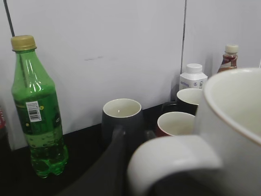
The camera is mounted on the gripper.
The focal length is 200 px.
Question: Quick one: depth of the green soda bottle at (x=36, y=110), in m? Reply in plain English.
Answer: In camera coordinates, the green soda bottle at (x=36, y=110) has a depth of 0.298 m.

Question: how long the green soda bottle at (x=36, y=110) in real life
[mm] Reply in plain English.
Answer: Based on the photo, the length of the green soda bottle at (x=36, y=110) is estimated at 226 mm.

